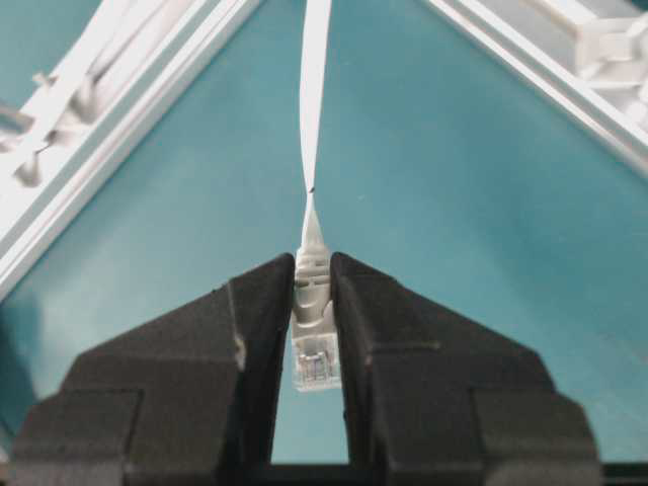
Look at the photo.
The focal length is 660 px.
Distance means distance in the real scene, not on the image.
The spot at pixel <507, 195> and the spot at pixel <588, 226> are 28 millimeters apart.
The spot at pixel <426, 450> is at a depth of 69 millimeters.
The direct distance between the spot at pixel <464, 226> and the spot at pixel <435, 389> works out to 157 millimeters.
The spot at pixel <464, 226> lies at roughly 229 millimeters from the camera.
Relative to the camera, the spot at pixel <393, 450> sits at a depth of 69 millimeters.
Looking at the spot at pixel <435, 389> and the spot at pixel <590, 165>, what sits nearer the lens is the spot at pixel <435, 389>.
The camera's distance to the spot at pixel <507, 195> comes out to 226 millimeters.
